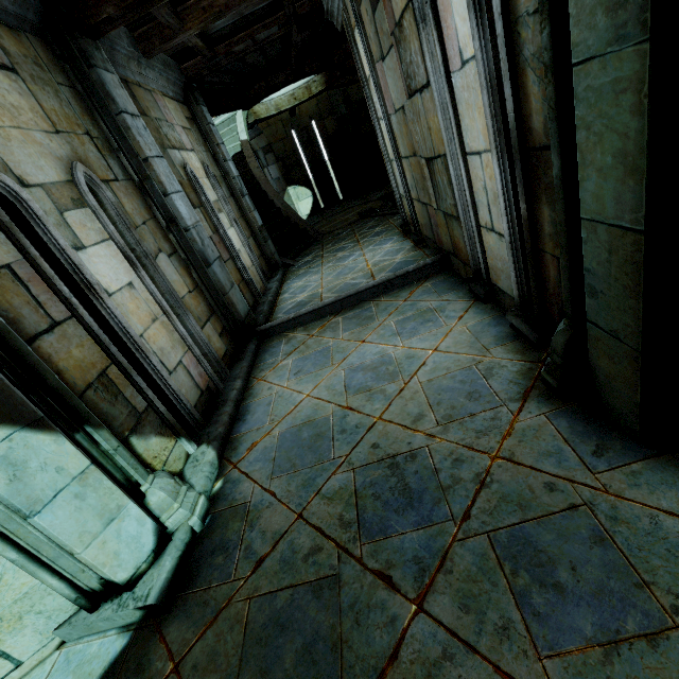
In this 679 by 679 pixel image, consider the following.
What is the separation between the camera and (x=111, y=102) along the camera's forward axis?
3.69 metres

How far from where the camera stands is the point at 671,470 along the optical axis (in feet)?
5.50

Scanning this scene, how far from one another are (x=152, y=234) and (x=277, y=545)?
136 inches

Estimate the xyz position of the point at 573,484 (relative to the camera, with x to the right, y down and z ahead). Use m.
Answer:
(1.24, 0.76, 1.79)

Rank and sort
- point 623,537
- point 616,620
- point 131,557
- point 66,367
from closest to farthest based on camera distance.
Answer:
point 616,620
point 623,537
point 131,557
point 66,367

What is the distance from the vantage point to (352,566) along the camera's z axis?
1.87 m

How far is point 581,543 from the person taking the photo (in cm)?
157

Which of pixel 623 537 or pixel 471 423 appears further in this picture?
pixel 471 423

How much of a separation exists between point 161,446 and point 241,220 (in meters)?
5.71

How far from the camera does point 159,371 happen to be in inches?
120

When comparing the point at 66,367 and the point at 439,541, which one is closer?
the point at 439,541

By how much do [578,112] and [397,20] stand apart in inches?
117

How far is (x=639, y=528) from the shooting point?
60.3 inches

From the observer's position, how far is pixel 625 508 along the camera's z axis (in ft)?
5.30

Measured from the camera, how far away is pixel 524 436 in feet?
7.00

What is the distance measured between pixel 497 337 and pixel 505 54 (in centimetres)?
203

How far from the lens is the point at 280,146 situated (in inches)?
573

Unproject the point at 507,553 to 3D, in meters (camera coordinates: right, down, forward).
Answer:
(0.82, 1.04, 1.65)

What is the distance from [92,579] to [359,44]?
23.4ft

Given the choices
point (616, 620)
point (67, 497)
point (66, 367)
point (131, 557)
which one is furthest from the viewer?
point (66, 367)

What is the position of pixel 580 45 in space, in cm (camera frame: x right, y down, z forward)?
(91, -111, 127)

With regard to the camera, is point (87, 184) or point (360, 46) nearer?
point (87, 184)

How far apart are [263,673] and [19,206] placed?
10.6ft
